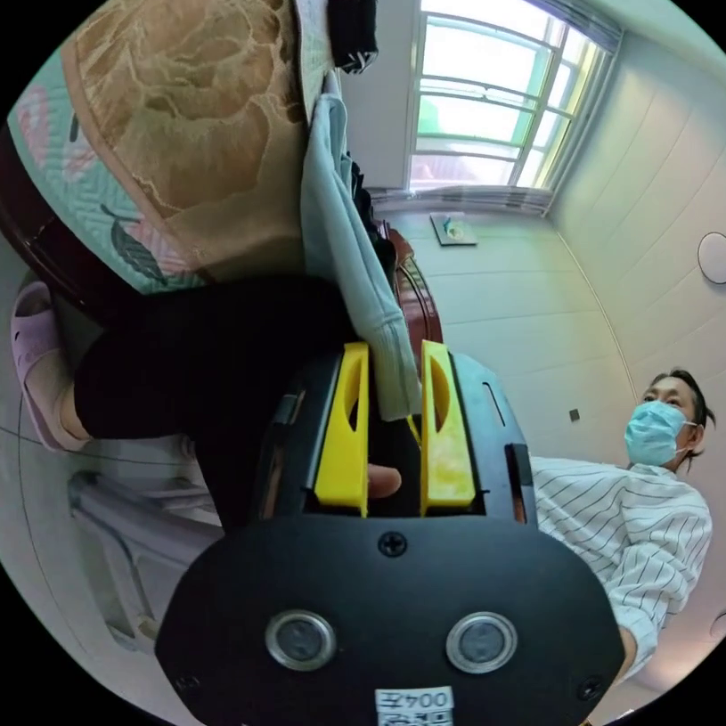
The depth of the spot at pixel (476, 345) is 2.81 meters.
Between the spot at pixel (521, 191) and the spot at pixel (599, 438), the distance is 3.93 meters.
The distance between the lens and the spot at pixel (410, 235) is 3.42 meters.
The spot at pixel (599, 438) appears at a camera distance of 2.19 meters.
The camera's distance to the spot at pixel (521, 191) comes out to 3.00 meters.
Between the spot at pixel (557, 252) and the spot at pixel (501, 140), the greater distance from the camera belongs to the spot at pixel (557, 252).
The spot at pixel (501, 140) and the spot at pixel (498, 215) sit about 1.31 meters from each other.
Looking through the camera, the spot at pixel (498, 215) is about 3.45 meters away.
